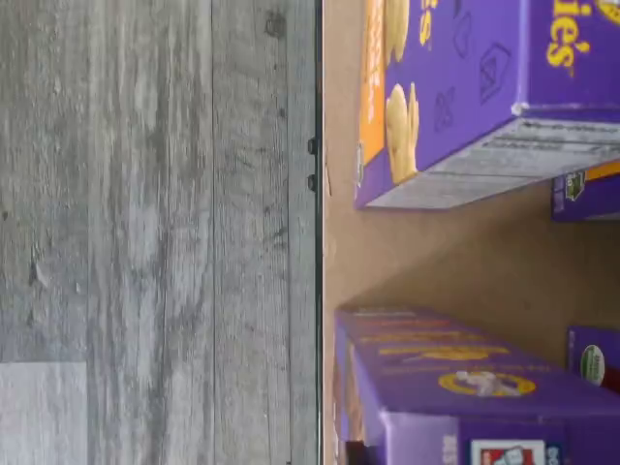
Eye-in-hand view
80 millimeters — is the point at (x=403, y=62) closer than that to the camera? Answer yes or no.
No.
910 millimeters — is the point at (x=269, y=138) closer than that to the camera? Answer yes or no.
Yes.
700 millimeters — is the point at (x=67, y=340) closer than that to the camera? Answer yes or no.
Yes.
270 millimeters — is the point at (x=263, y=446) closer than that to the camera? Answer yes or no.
No.
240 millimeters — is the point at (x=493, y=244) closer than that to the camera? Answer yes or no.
No.
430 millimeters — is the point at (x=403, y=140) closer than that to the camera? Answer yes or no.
Yes.
